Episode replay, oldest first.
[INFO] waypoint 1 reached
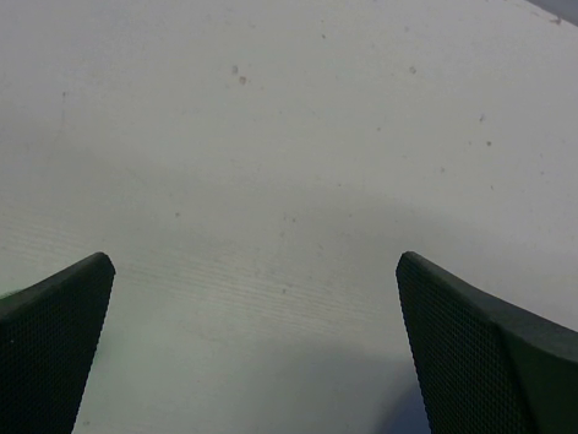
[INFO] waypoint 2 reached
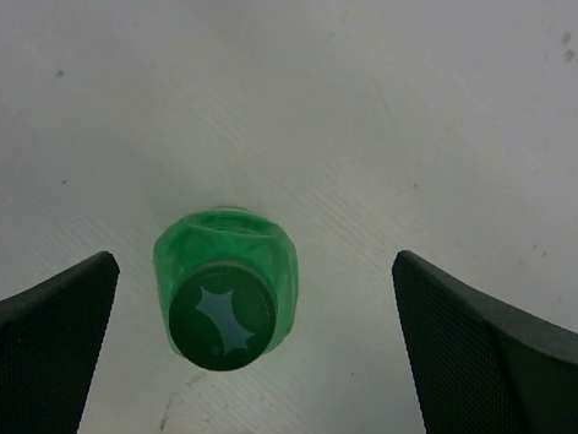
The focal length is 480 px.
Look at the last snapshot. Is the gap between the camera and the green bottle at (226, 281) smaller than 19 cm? yes
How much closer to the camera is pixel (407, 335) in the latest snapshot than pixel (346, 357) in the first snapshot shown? 24.0 cm
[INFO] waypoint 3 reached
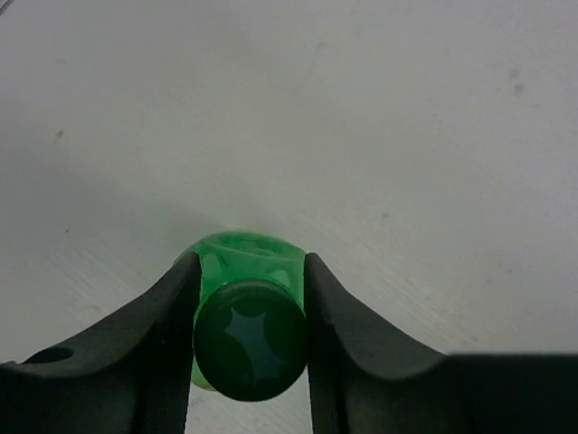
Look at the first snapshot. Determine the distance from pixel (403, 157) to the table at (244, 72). 16.6 cm
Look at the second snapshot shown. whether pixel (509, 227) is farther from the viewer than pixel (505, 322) yes
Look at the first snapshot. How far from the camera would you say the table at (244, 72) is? 41.1 cm
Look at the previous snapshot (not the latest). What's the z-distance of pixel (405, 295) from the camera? 14.5 cm
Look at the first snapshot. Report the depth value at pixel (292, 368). 36.6 cm
